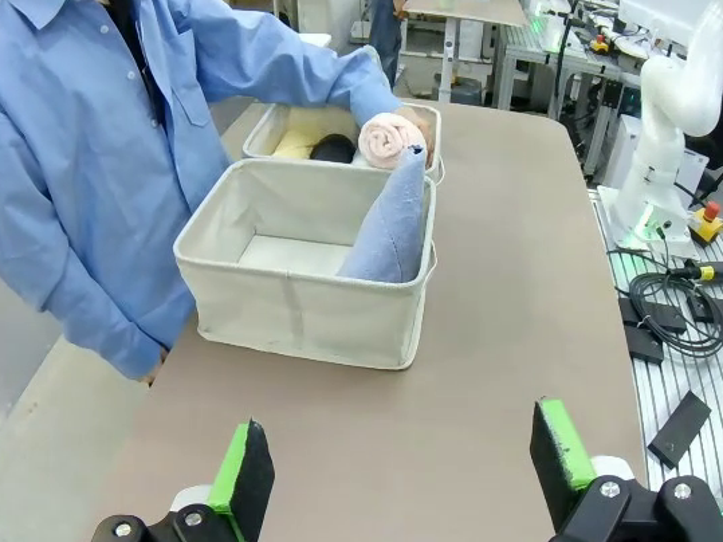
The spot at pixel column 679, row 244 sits 95.4 centimeters from the camera.
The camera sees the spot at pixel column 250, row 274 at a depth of 49.9 centimeters.
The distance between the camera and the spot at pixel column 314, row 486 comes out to 46.2 centimeters.
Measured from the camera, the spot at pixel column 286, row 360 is 57.8 centimeters away.
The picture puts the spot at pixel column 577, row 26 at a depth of 258.5 centimeters.
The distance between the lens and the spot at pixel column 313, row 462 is 48.2 centimeters.
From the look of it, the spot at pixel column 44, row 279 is 55.4 centimeters from the camera.
